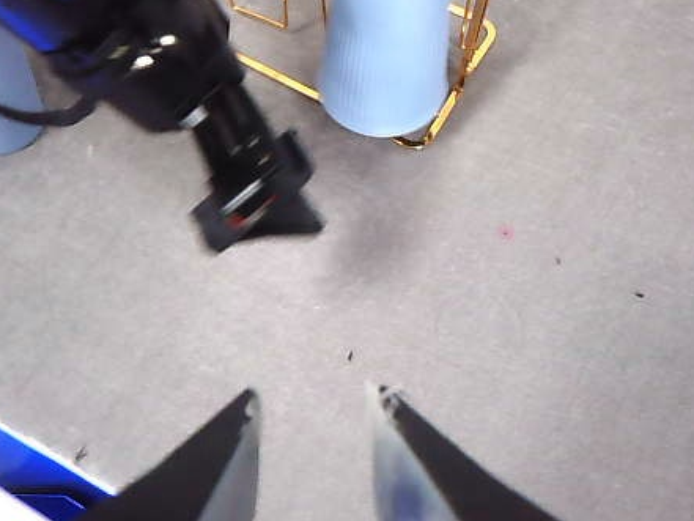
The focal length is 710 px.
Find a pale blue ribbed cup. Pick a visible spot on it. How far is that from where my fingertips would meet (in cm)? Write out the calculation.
Where the fingertips would meet: at (325, 405), depth ≈ 13.4 cm
Pale blue ribbed cup: at (384, 88), depth ≈ 40.9 cm
Forward = object depth - fingertip depth = 40.9 - 13.4 = 27.5 cm
Right of the fingertips ≈ 3.4 cm
Down from the fingertips ≈ -13.0 cm
Straight-line distance = sqrt(forward^2 + right^2 + down^2) = sqrt(27.5^2 + 3.4^2 + (-13.0)^2) = 30.6 cm
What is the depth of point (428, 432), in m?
0.111
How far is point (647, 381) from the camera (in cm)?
42.4
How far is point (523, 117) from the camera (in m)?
0.498
